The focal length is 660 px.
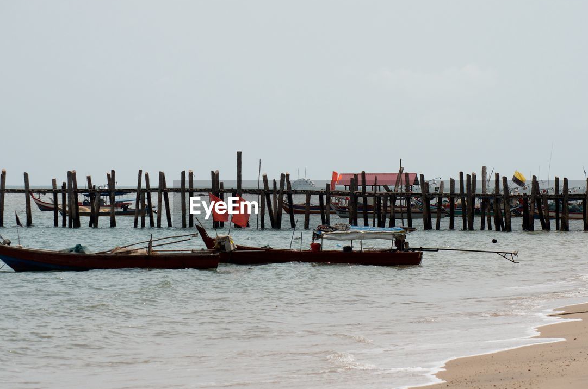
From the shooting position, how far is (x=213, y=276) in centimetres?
2012

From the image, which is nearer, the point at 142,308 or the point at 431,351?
the point at 431,351

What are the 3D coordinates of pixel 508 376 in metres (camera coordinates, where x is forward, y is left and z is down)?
(7.36, -2.38, 2.02)

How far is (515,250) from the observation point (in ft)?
95.1

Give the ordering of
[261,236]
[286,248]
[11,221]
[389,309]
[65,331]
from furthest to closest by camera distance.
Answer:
[11,221] → [261,236] → [286,248] → [389,309] → [65,331]

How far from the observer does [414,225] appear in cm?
4965

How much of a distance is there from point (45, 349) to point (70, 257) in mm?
10731

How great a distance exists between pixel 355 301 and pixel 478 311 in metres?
3.16

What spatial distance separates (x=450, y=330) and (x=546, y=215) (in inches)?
1160

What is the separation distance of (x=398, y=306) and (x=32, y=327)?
7.60 metres

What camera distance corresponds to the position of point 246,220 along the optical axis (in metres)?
24.7

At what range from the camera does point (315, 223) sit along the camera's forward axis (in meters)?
53.6

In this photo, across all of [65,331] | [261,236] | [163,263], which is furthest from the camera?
[261,236]

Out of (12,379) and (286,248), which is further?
(286,248)

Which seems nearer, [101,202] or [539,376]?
[539,376]

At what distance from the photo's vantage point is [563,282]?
18311 mm

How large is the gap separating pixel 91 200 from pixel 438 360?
1337 inches

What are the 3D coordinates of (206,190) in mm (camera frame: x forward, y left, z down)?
(38019, 5047, -232)

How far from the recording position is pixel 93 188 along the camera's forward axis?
38974mm

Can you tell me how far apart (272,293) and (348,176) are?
155 ft

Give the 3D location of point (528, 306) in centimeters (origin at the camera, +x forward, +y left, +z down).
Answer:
(1395, -492, 234)

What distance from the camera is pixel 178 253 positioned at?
2134 centimetres

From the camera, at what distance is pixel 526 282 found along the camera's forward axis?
18.7 metres
